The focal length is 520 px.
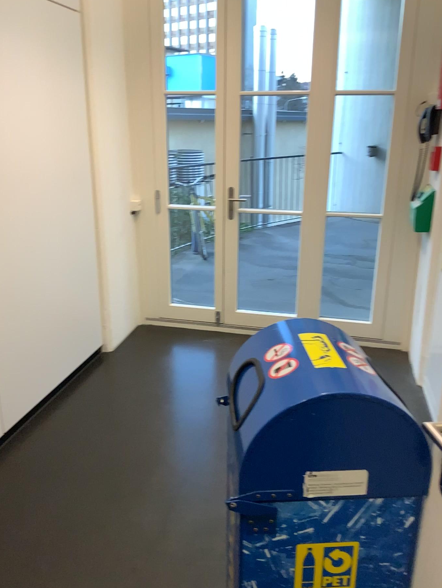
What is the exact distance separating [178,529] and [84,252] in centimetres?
183

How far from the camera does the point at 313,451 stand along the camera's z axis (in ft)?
3.26

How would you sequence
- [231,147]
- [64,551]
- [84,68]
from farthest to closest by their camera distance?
[231,147] → [84,68] → [64,551]

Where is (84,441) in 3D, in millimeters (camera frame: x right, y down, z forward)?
(-683, 738, 2632)

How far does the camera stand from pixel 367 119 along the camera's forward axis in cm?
337

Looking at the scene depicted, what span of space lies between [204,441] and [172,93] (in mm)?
2457

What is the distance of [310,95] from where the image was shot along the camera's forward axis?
11.0ft

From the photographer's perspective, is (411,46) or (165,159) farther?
(165,159)

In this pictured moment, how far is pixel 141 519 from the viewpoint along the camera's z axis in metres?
2.13

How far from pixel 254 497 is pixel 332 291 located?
3.65 meters

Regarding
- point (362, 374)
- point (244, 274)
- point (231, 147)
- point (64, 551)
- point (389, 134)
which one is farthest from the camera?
point (244, 274)

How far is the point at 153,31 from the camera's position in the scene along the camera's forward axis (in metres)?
3.49

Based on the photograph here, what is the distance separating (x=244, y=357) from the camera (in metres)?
1.22

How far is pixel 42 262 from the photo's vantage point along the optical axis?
111 inches

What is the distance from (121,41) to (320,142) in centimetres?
143

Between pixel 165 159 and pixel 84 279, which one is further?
pixel 165 159

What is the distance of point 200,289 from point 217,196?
2.82ft

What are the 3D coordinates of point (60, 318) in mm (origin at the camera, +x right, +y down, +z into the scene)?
(-939, 144, 3050)

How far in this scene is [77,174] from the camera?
122 inches

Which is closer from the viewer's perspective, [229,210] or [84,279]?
[84,279]

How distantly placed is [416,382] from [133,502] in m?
1.89

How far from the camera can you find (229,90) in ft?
11.3

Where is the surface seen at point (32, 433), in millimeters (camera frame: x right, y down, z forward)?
(-959, 714, 2682)
